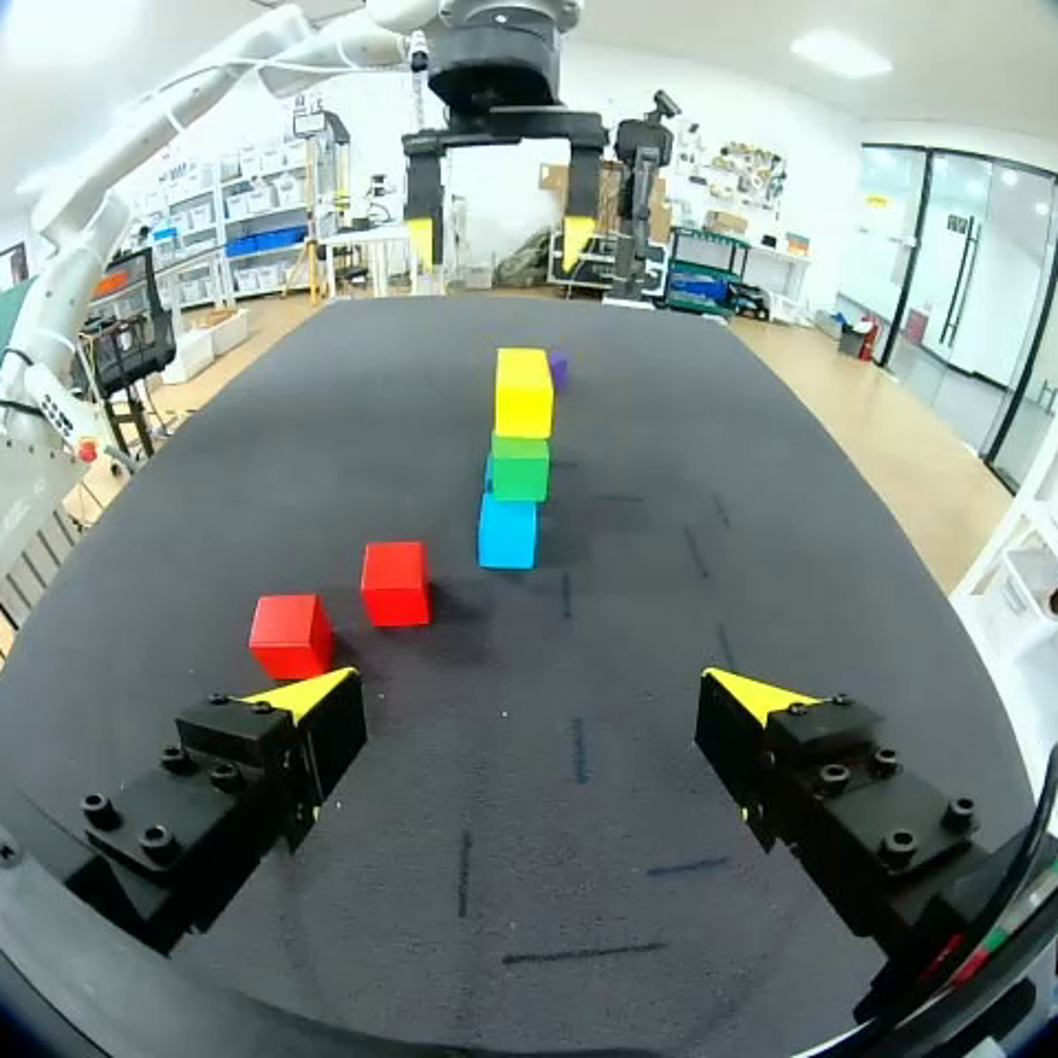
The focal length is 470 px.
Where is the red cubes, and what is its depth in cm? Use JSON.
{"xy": [395, 583], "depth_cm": 20.7}
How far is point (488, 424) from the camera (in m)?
0.381
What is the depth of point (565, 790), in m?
0.166
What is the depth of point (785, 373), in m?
2.760
